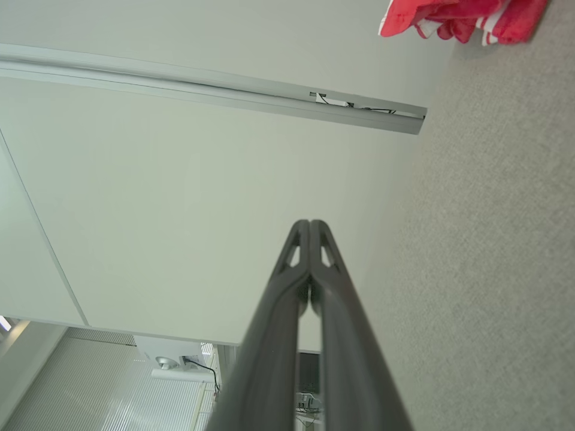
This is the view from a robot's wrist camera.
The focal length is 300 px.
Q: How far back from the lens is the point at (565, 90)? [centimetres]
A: ~14.4 cm
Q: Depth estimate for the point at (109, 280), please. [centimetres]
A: ~104.1 cm
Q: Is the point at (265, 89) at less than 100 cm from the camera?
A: yes
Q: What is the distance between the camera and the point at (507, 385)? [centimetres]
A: ~16.2 cm
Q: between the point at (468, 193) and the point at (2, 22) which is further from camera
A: the point at (2, 22)
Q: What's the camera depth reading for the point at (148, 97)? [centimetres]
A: ~66.2 cm
